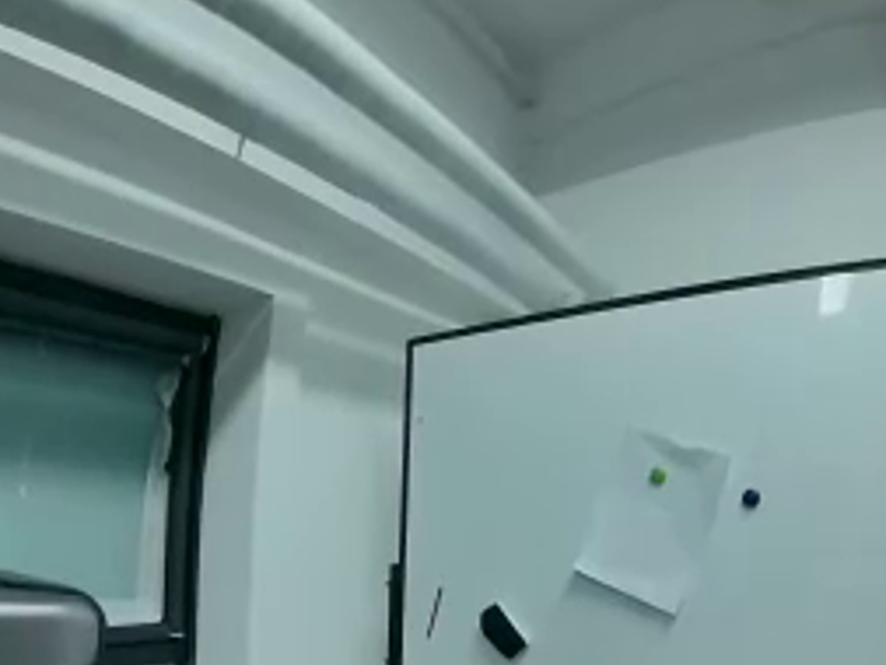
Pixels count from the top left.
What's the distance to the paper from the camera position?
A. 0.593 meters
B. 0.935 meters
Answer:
B
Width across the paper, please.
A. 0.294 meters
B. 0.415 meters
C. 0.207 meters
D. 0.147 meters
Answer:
C
